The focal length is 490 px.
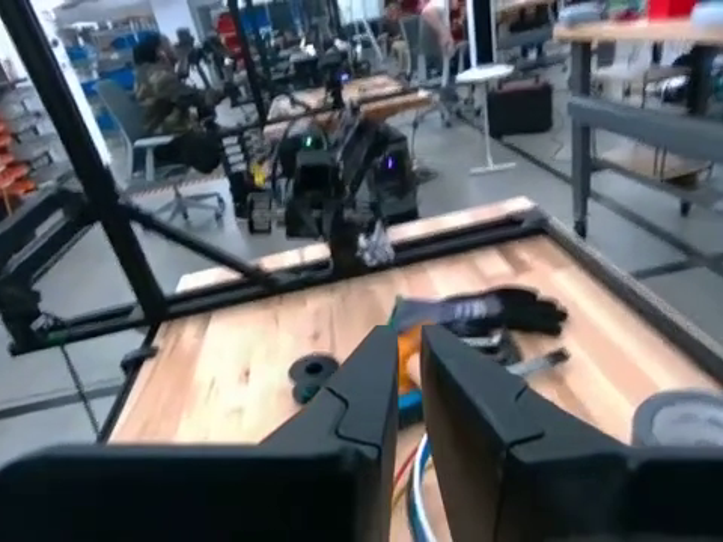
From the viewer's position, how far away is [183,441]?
0.615 meters

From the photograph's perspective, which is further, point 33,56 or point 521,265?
point 521,265

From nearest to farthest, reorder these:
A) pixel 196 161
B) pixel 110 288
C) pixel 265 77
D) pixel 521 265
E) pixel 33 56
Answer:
pixel 33 56 → pixel 521 265 → pixel 265 77 → pixel 110 288 → pixel 196 161

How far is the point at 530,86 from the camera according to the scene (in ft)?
15.165

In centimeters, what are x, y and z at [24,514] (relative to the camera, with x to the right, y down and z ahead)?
(-2.5, 1.8, 3.5)

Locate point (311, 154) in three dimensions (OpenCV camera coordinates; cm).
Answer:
(-7.2, -16.6, 69.1)

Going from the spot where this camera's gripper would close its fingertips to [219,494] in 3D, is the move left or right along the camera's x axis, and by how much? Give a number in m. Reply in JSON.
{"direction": "left", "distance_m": 0.020}

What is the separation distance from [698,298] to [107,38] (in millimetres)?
5382

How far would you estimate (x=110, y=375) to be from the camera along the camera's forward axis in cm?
223.3

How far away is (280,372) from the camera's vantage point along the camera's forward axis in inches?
27.66

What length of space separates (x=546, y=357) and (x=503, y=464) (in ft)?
1.893

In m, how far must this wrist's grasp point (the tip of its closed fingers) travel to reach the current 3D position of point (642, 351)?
0.600

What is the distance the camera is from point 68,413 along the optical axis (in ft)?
6.817

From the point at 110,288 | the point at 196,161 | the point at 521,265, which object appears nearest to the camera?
the point at 521,265

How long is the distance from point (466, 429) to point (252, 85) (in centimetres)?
264.2

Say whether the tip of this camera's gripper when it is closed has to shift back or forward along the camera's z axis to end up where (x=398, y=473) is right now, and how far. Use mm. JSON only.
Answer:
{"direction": "forward", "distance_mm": 398}

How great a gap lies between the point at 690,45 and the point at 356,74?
2.048 m

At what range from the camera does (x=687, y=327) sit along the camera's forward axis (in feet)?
1.979

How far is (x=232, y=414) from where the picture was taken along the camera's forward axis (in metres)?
0.644

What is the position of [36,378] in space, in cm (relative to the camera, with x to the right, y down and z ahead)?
(-160.1, 53.1, 237.0)

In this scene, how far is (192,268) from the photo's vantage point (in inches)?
122.24

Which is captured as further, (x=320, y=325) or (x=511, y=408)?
(x=320, y=325)

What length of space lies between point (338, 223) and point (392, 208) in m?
2.591

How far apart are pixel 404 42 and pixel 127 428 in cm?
484.1

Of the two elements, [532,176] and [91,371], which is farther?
[532,176]

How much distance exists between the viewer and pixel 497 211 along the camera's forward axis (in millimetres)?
1033

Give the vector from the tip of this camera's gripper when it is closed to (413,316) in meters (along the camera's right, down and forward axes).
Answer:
(0.066, 0.050, 0.610)
